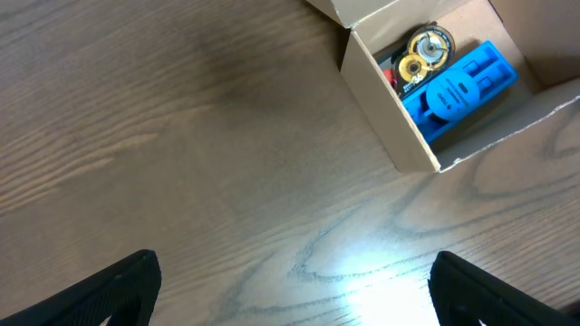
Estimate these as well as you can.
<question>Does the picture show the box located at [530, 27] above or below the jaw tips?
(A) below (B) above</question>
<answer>(B)</answer>
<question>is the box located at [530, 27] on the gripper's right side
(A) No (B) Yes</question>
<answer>(B)</answer>
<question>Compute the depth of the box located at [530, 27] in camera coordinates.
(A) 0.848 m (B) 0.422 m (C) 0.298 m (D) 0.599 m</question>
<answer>(C)</answer>
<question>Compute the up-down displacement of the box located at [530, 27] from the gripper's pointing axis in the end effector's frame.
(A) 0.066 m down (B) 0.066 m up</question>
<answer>(B)</answer>
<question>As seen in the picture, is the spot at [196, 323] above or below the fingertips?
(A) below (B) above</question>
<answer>(A)</answer>
